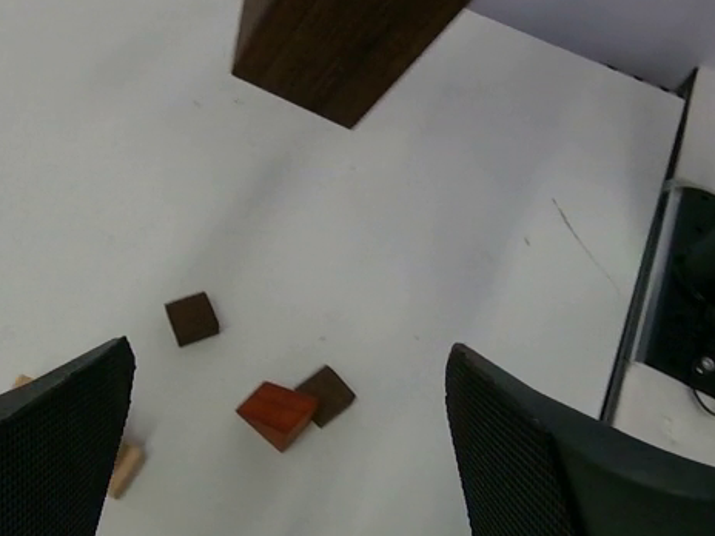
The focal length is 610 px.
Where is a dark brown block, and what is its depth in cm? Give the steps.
Location: (193, 318)
Endpoints: (185, 297), (200, 339)
Span in the image = √((200 − 185)² + (339 − 297)²) = 45 px
True span ≈ 3.2 cm
Depth = focal length × true span / span in the image = 610 × 3.2 / 45 = 43.4 cm
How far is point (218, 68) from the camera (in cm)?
56.1
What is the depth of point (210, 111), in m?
0.53
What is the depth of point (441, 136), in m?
0.55
